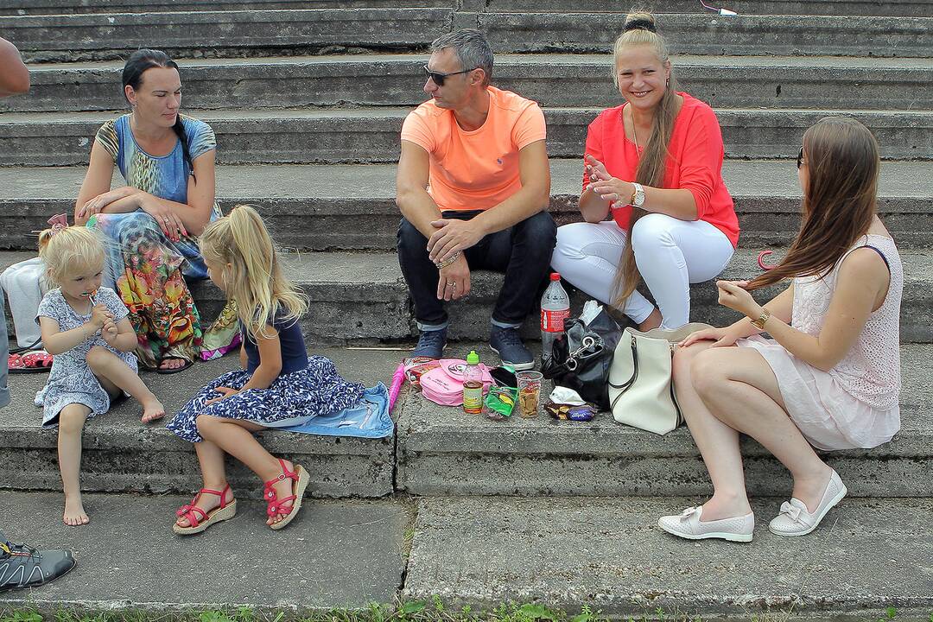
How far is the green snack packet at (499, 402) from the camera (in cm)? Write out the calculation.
Endpoints: (497, 386), (497, 420)
Actual span ≈ 13.1 cm
Span in the image = 420 − 386 = 34 px
Focal length ≈ 770 px
Distance from the camera = focal length × actual span ÷ span in the image = 770 × 13.1 ÷ 34 = 296.7 cm
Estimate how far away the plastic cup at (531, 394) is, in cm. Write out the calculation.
Endpoints: (529, 370), (530, 418)
Actual span ≈ 17.9 cm
Span in the image = √((530 − 529)² + (418 − 370)²) = 48 px
Distance from the camera = focal length × actual span ÷ span in the image = 770 × 17.9 ÷ 48 = 287.1 cm
